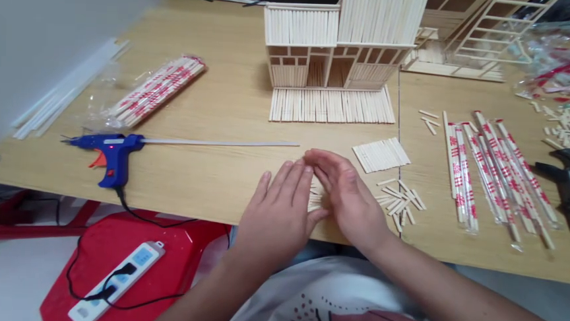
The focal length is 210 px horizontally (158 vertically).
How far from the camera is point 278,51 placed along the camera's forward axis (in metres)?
0.27

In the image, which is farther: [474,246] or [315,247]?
[315,247]

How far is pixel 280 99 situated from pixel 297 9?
0.553 feet

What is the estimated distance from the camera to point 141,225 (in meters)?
0.58

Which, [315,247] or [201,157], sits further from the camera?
[315,247]

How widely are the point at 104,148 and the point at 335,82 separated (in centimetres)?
40.7

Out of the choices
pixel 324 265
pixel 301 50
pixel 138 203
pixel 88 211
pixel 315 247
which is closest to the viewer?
pixel 301 50

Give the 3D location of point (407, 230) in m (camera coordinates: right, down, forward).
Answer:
(0.162, 0.120, 0.293)

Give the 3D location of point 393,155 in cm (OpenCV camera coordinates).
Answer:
(16.7, -1.1, 32.2)

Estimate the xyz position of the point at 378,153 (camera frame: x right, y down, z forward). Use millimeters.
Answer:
(146, -16, 324)

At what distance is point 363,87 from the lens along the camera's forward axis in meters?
0.35

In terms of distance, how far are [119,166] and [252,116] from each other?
0.725ft

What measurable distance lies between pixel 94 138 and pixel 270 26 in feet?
1.12

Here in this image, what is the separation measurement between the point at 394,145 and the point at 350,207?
0.594 feet

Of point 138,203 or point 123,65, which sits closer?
point 138,203

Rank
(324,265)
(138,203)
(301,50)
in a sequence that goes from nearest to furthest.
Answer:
(301,50), (138,203), (324,265)

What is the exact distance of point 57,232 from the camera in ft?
2.91

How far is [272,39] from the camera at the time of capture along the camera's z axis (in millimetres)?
253

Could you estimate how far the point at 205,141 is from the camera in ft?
1.13

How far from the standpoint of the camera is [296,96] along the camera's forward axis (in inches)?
14.16

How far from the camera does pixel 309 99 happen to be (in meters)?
0.36

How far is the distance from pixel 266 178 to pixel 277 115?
14.1 cm

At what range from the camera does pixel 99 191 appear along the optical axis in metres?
0.31
